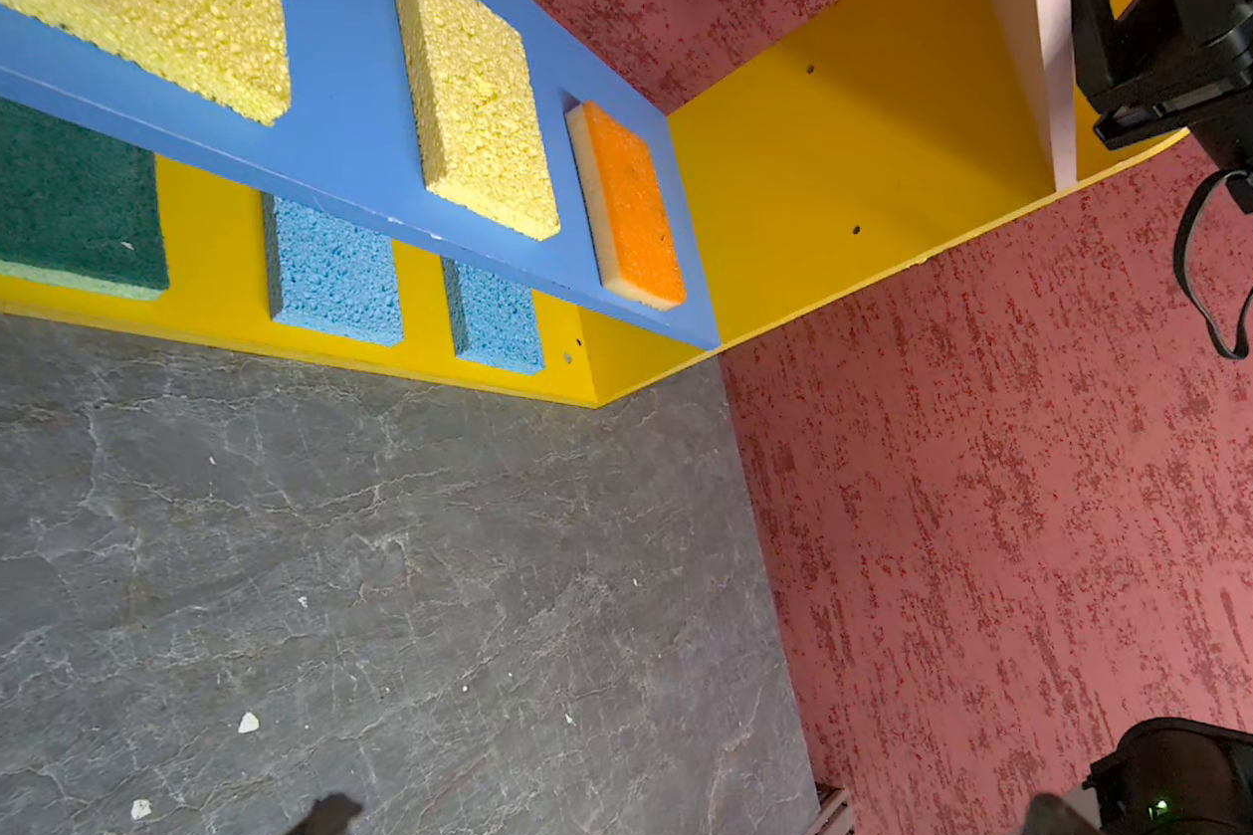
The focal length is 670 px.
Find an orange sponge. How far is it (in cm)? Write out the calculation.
Location: (638, 261)
Opposite edges: (600, 108), (649, 306)
Size in pixels = √((649 - 600)² + (306 - 108)²) = 204 px
True size ≈ 12.5 cm
Distance from the camera = focal length · true size / size in pixels = 670 · 12.5 / 204 = 41.1 cm
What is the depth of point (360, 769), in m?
0.355
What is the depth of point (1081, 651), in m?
0.710
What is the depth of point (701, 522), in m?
0.727
